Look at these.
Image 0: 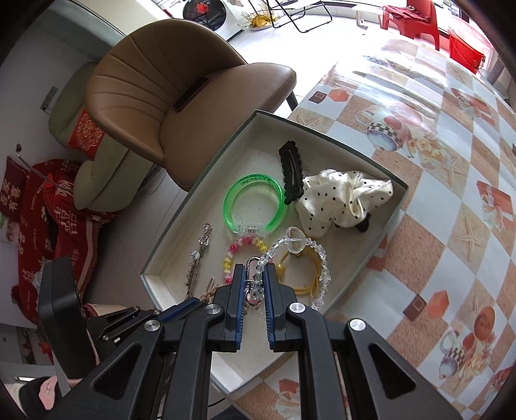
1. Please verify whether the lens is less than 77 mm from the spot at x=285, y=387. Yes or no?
no
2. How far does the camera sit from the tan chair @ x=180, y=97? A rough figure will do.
about 660 mm
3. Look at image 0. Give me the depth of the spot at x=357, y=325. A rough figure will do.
about 60 mm
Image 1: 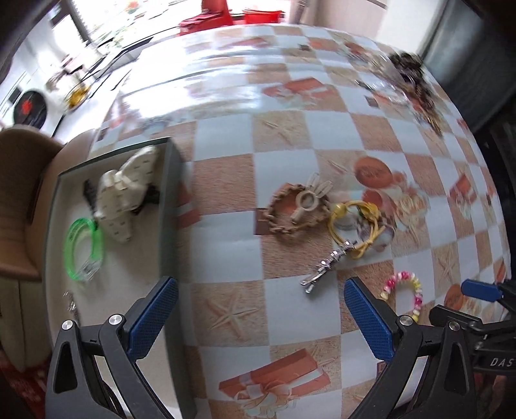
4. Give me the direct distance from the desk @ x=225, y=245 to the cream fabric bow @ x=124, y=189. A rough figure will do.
about 106 mm
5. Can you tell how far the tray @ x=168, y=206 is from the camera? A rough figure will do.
about 165 mm
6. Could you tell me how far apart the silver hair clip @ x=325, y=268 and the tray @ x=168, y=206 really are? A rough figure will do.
about 149 mm
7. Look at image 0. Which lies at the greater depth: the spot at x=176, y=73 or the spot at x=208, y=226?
the spot at x=176, y=73
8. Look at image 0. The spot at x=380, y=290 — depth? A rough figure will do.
about 166 mm
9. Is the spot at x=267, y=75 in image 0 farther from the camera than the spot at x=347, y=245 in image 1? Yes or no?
yes
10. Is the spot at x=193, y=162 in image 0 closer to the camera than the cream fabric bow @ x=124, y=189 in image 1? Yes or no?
no
